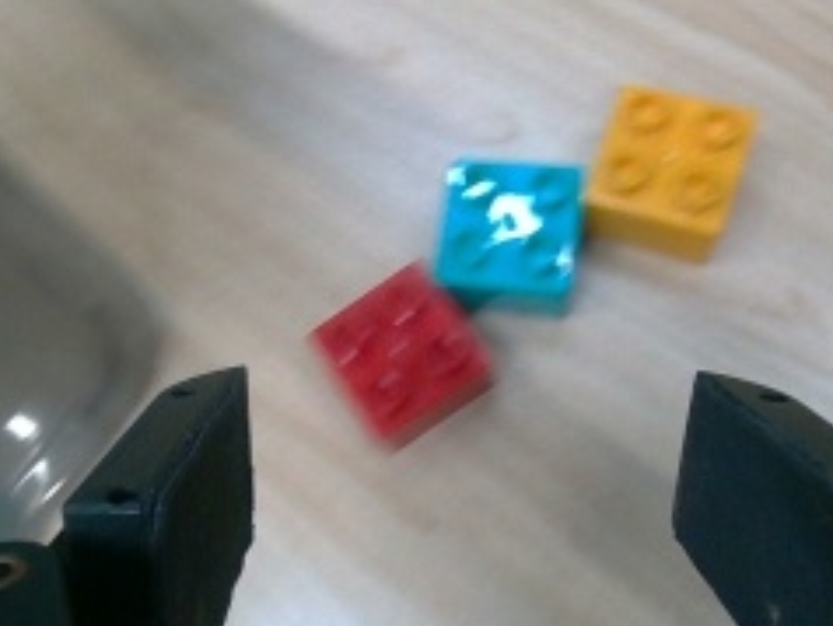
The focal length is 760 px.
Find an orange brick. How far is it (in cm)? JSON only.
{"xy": [677, 138], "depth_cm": 17.4}
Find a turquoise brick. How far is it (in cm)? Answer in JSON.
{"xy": [512, 211], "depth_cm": 17.8}
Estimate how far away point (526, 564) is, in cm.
17.7
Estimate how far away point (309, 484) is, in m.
0.191
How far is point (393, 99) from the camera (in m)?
0.212
